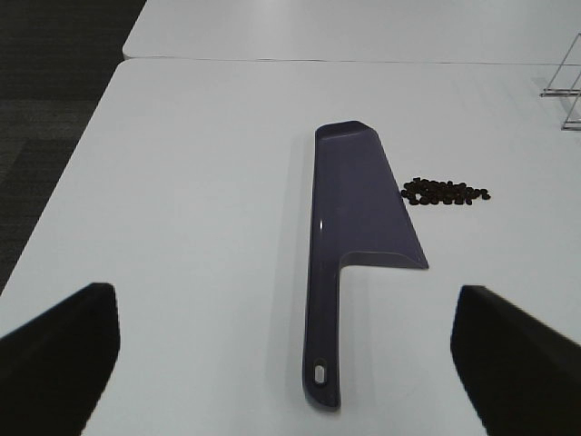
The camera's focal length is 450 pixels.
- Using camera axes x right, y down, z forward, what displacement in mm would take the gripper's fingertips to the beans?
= 175, -39, 383
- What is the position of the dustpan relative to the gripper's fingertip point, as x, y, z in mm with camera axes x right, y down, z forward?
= 66, -16, 353
